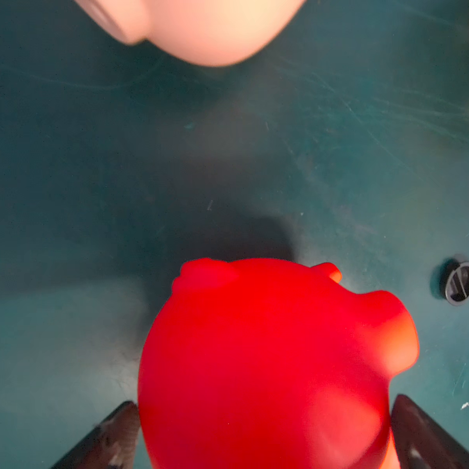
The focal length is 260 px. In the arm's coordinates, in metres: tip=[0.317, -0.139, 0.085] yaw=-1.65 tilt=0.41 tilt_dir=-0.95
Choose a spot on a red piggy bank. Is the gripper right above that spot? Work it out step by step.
Red piggy bank: pixel (273, 355)
Spot straight below the gripper: (264, 390)
Gap right in the image ≈ 0.002 m
Gap up in the image ≈ 0.018 m
Image right, in the arm's axes = (cos(yaw), sin(yaw)) = (cos(-1.65), sin(-1.65)) = (-0.079, -0.997)
Image up, in the arm's axes = (-sin(yaw), cos(yaw)) = (0.997, -0.079)
Move = gap right × image right + gap up × image up = 0.002 × (-0.079, -0.997) + 0.018 × (0.997, -0.079) = (0.018, -0.003) m
New position = tip + move = (0.317, -0.139) + (0.018, -0.003) = (0.335, -0.142) m
Length of the move = √(0.018² + (-0.003)²) = 0.018 m
Lined up (within 0.02 m)? 0.018 < 0.02, so yes
